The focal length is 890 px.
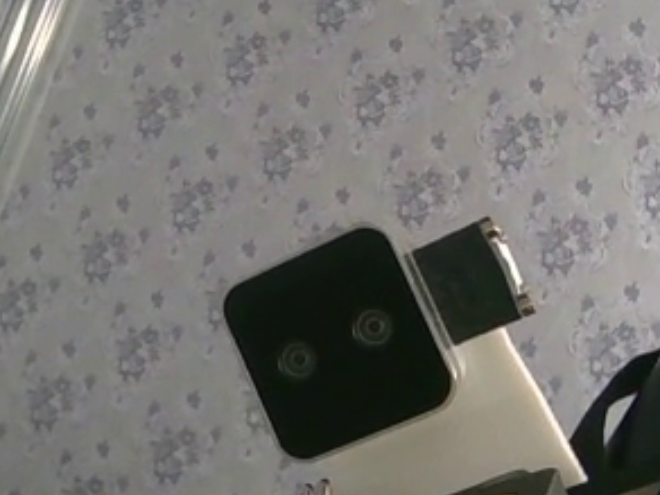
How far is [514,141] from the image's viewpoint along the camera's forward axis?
0.694m

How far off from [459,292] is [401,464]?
0.039m

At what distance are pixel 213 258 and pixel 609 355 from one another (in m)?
0.316

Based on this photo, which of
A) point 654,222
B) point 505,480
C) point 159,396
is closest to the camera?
point 505,480

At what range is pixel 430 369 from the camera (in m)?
0.185

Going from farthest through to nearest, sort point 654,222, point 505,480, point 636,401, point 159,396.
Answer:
point 159,396 > point 654,222 > point 636,401 > point 505,480

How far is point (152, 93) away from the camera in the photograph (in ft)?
2.448

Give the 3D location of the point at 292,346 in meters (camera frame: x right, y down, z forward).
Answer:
(-0.008, 0.021, 0.190)

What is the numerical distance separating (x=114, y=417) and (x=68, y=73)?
296 millimetres

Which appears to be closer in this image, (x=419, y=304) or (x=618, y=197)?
(x=419, y=304)

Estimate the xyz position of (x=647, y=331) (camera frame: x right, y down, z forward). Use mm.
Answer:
(235, 62, 665)

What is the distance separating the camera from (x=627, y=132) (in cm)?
68.0

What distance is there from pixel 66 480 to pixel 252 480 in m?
0.157

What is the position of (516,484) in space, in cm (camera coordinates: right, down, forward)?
(3.2, 4.1, 15.4)

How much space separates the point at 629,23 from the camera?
27.03 inches

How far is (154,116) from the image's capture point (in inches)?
29.28

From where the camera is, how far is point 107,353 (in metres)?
0.730

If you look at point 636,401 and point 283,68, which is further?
point 283,68

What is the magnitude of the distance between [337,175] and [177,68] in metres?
0.167

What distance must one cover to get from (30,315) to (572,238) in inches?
17.60

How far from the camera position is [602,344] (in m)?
0.669

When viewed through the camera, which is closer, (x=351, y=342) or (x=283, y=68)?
(x=351, y=342)

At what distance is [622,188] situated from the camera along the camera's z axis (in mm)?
677
